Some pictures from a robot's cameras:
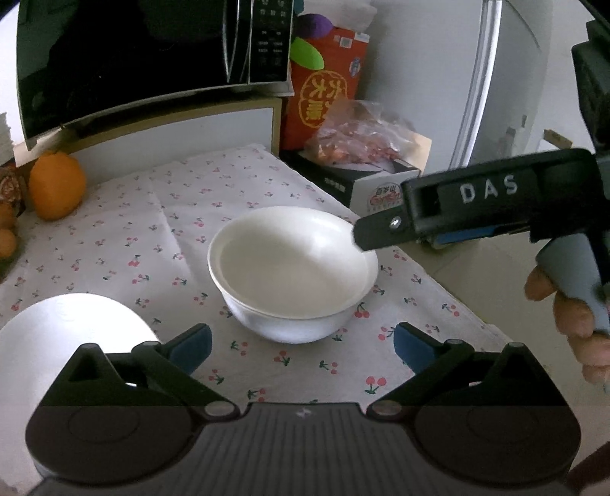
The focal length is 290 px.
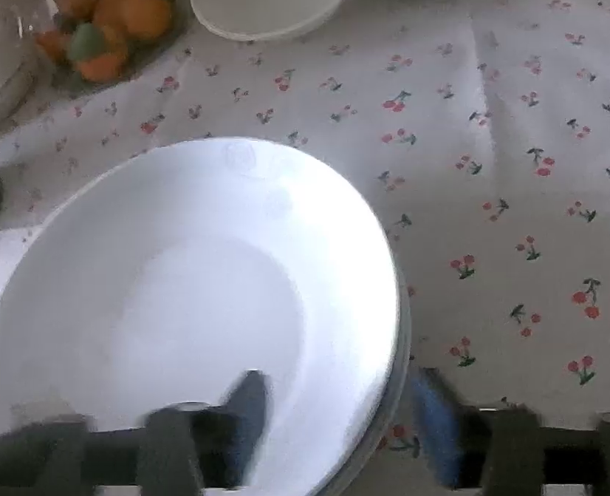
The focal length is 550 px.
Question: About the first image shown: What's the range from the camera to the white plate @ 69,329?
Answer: 14.8 cm

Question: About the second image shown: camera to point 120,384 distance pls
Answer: 19.3 cm

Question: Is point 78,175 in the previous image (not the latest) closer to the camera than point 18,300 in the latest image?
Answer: nope

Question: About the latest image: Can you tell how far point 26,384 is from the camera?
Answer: 18.5 cm

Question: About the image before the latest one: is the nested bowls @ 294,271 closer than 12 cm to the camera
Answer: nope

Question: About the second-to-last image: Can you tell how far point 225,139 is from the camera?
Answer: 48.3 cm

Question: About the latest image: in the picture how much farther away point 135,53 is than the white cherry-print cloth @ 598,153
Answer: 13.2 cm

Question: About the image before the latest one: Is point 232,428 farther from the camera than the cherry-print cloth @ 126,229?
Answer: nope

